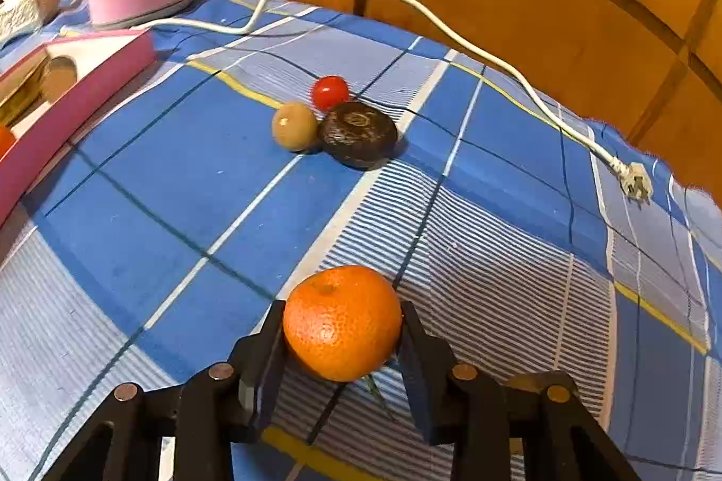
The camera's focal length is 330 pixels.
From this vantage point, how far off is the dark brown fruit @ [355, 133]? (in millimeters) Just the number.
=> 168
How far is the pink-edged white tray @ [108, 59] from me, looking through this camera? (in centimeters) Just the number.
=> 16.6
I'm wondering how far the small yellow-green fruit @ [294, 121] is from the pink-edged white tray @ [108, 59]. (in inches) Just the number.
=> 6.0
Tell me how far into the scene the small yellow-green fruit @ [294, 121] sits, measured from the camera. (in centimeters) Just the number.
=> 16.8
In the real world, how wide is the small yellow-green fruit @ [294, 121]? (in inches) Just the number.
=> 1.0
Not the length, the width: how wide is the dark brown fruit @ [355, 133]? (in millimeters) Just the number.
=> 42
